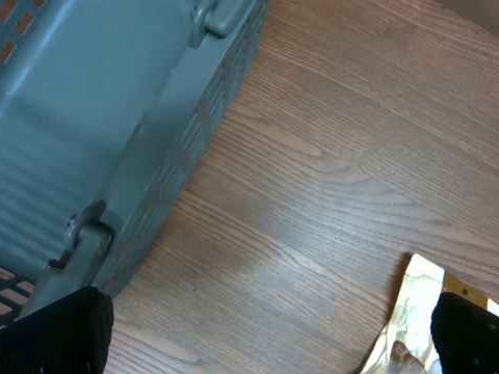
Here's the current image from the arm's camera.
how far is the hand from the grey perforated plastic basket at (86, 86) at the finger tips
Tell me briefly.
Close to 395 mm.

